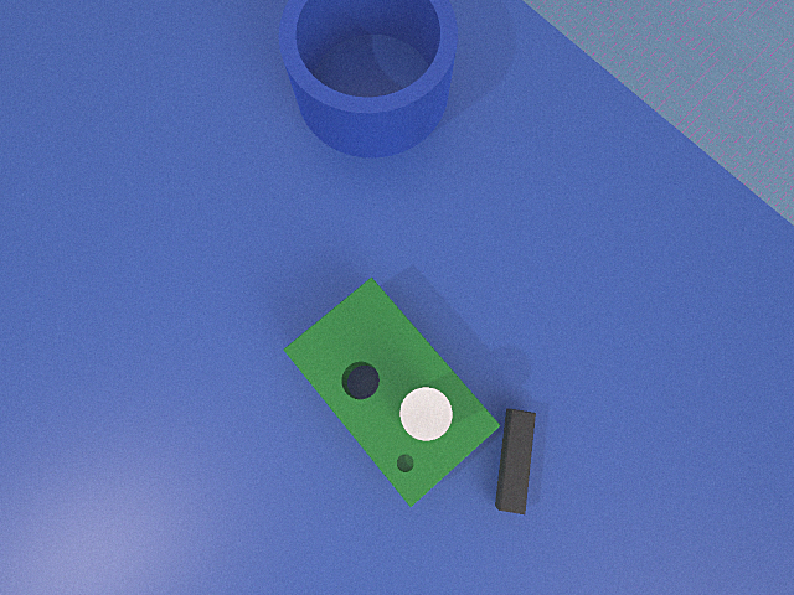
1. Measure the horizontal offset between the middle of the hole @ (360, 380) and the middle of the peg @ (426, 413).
~0.034 m
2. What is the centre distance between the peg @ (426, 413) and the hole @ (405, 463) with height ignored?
~0.025 m
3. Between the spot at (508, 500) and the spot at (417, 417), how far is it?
~0.076 m
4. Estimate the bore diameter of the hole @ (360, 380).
~0.019 m
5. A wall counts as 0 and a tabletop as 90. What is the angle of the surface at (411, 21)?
~0 degrees
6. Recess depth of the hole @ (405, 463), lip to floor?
~0.005 m
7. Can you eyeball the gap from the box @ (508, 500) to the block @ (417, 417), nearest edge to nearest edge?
~0.007 m
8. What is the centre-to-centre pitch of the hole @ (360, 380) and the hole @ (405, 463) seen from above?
~0.045 m
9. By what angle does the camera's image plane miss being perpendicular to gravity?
~12 degrees
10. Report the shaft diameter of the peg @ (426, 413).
~0.022 m
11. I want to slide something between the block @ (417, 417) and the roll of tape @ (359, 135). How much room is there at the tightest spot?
~0.080 m
